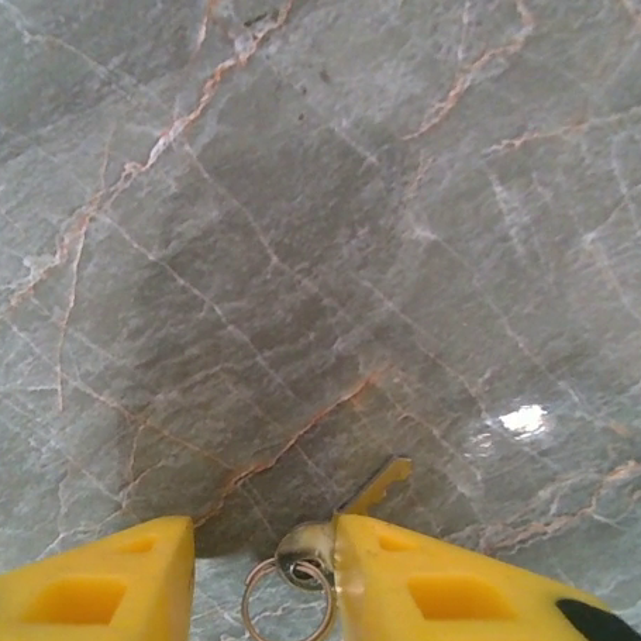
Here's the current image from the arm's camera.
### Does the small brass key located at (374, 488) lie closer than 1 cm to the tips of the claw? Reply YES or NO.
NO

